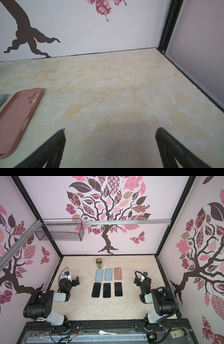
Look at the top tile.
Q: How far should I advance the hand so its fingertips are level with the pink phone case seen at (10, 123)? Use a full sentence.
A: Only counting the approach direction, the pink phone case seen at (10, 123) is forward of the fingertip plane by 3.3in.
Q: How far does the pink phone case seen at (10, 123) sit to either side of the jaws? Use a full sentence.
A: Centering the tool tip on the pink phone case seen at (10, 123) calls for a sideways translation of 8.4in to the left.
